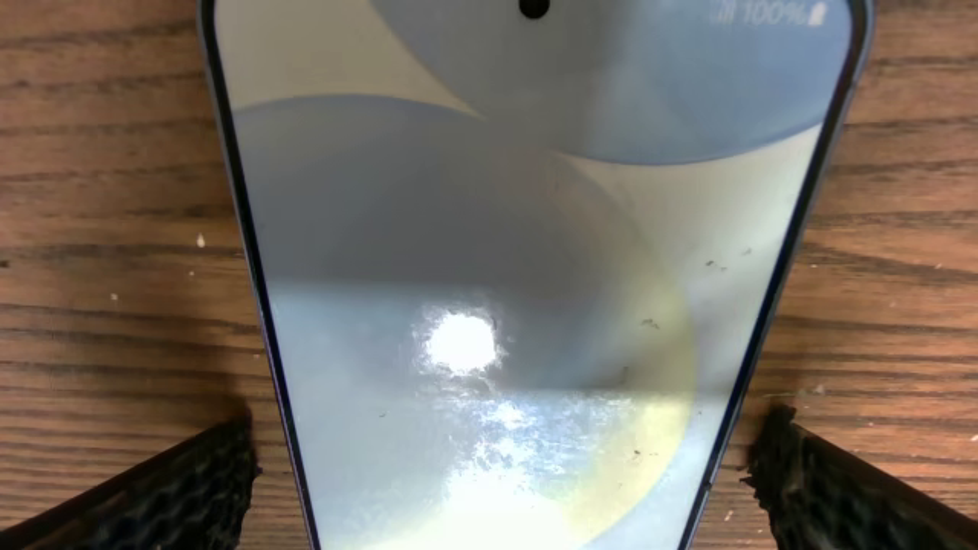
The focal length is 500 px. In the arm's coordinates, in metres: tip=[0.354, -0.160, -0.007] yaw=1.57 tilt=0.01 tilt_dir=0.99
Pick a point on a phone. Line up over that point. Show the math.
Phone: at (527, 167)
Where the gripper would land: (485, 452)
Gap right in the picture ≈ 0.006 m
Gap up in the picture ≈ 0.056 m
Picture right, in the arm's axes = (cos(yaw), sin(yaw)) = (cos(1.57), sin(1.57)) = (0.001, 1.000)
Picture up, in the arm's axes = (-sin(yaw), cos(yaw)) = (-1.000, 0.001)
Move = gap right × picture right + gap up × picture up = 0.006 × (0.001, 1.000) + 0.056 × (-1.000, 0.001) = (-0.056, 0.006) m
Goal = tip + move = (0.354, -0.160) + (-0.056, 0.006) = (0.298, -0.154) m
Length of the move = √((-0.056)² + 0.006²) = 0.056 m
Lined up before moving (within 0.02 m)? 0.056 ≥ 0.02, so no
